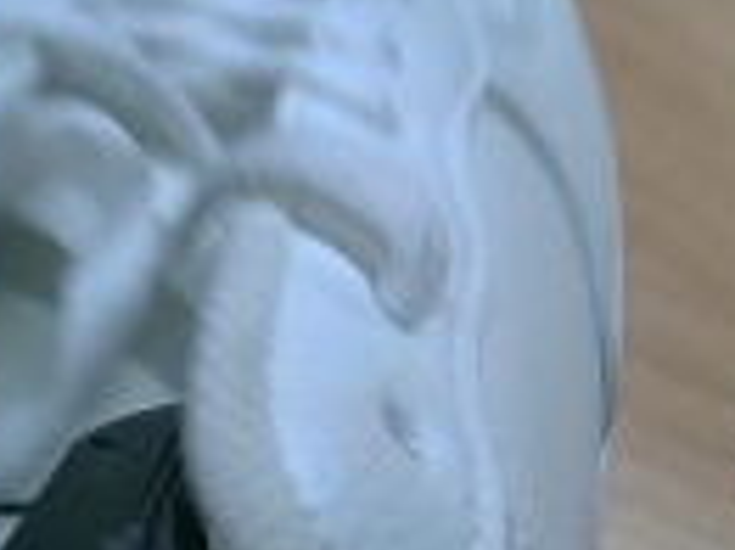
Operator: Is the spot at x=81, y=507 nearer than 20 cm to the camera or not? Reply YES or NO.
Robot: YES
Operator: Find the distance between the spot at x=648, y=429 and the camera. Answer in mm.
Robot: 198 mm
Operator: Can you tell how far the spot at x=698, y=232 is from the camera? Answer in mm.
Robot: 218 mm
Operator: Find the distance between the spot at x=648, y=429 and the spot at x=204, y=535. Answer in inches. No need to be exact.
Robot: 5 in
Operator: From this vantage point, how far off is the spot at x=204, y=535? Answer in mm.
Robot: 87 mm
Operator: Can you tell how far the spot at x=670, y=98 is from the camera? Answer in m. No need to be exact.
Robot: 0.23 m
